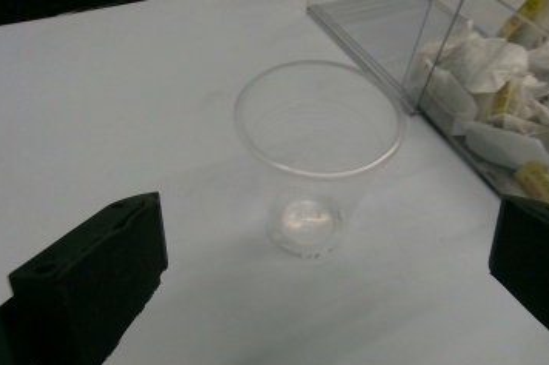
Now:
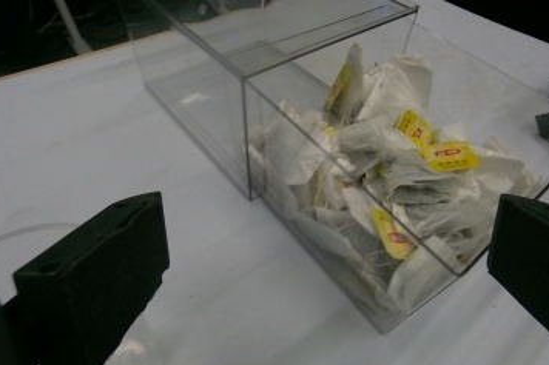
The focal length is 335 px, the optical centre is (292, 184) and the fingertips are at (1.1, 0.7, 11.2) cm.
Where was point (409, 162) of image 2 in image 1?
out of view
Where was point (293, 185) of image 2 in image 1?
[480, 94]
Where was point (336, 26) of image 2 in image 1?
out of view
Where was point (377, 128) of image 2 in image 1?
out of view
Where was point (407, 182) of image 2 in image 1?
out of view
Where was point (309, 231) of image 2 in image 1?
[482, 142]
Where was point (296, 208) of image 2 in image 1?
[473, 119]
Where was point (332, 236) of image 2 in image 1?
[518, 141]
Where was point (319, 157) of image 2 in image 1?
[515, 68]
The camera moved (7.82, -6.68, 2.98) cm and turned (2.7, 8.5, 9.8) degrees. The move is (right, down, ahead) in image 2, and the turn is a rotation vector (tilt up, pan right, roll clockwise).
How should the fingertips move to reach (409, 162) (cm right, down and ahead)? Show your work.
Match in image 1: out of view, so can't triangulate
Estimated depth ≈ 19.6 cm
Right of the camera = (x − centre x) × depth ÷ focal length = (409 − 292) × 19.6 ÷ 335 = 6.8 cm
Down from the camera = (y − centre y) × depth ÷ focal length = (162 − 184) × 19.6 ÷ 335 = -1.3 cm
From the fingertips = (right, down, depth) − fingertips = (6.8, -1.3, 19.6) − (1.1, 0.7, 11.2) = (5.7, -2.0, 8.4) cm
Would the fingertips close on that exact spot? no
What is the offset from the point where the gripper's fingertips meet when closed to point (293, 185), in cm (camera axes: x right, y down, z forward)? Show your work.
Match in image 1: (480, 94)
Lens distortion: small
Corrected for the turn = (480, 94) rotated by (-2.7, -8.5, -9.8) degrees = (403, 92)
Shift in x = 403 − 293 = 110 px
Pixels from centre = 403 − 292 = 111 px
Depth = (focal length × move right − pixels from centre × move ahead) ÷ shift = (335 × 7.82 − 111 × 2.98) ÷ 110 = (2619.7 − 330.78) ÷ 110 = 2288.92 ÷ 110 = 20.8 cm
Right of the camera = (x − centre x) × depth ÷ focal length = (293 − 292) × 20.8 ÷ 335 = 0.1 cm
Down from the camera = (y − centre y) × depth ÷ focal length = (185 − 184) × 20.8 ÷ 335 = 0.1 cm
From the fingertips = (right, down, depth) − fingertips = (0.1, 0.1, 20.8) − (1.1, 0.7, 11.2) = (-1.0, -0.6, 9.6) cm
Would the fingertips close on that exact spot? no
